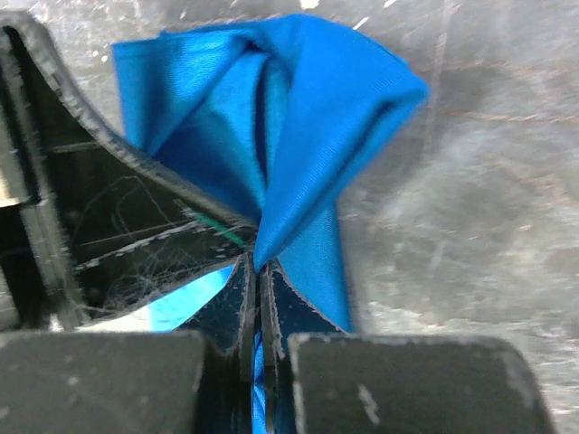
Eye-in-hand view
Prompt: Where along the depth axis is the surface at (349,100), counting from the camera?
Response: About 12.5 cm.

Prompt: Give me the range from the camera to the napkin at pixel (317,99).
Response: Around 12.8 cm.

Prompt: Roughly how far is the napkin at pixel (317,99) from the surface at (555,225) in the actual scene?
Response: Roughly 9.4 cm in a straight line.

Prompt: Estimate depth: the surface at (221,226).
Response: About 15.8 cm.

Prompt: Need depth of the surface at (555,225) from the camera.
Response: I'd estimate 14.2 cm.

Prompt: Tell me how far into the scene the surface at (64,202) sits, measured from the camera.
Response: Around 12.1 cm.

Prompt: Looking at this photo, what's the depth of the surface at (384,183)?
Response: That's 16.1 cm.

